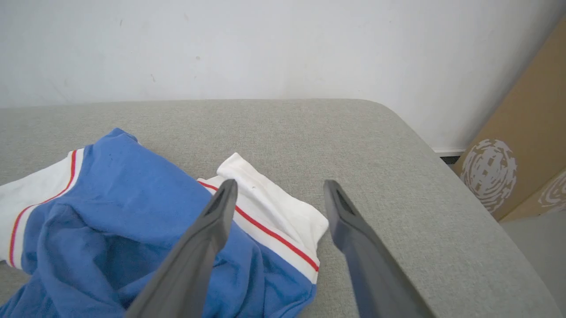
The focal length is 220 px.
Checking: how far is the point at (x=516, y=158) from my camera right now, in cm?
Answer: It's 58.1cm away.
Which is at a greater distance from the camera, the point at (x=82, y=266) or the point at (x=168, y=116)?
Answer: The point at (x=168, y=116) is the farther one.
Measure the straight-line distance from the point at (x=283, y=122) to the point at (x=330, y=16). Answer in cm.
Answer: About 31.2cm.
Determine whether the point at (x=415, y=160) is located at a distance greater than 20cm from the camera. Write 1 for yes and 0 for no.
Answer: 1
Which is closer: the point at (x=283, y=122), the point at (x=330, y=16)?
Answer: Closer: the point at (x=283, y=122)
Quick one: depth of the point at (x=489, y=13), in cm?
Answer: Somewhere near 49.4cm.
